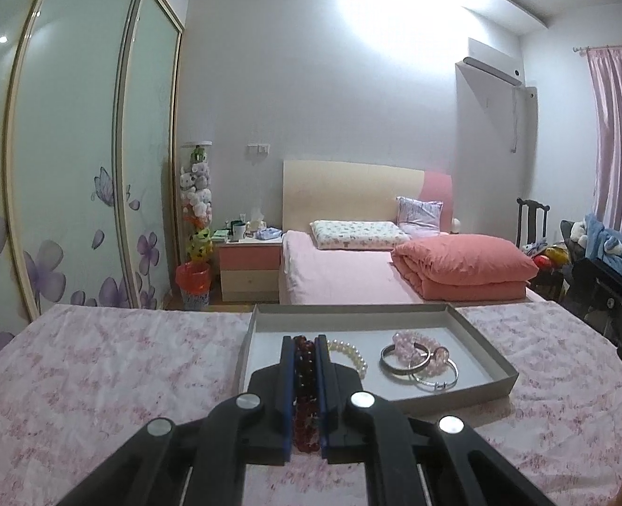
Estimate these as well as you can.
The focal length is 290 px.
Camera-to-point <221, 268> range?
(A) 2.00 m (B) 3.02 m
(A) 2.00 m
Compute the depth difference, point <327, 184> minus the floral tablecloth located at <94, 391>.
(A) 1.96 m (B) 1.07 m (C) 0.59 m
(A) 1.96 m
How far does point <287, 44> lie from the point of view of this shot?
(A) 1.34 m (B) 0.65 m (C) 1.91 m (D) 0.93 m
(C) 1.91 m
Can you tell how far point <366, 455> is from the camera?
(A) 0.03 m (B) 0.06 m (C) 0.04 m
(B) 0.06 m
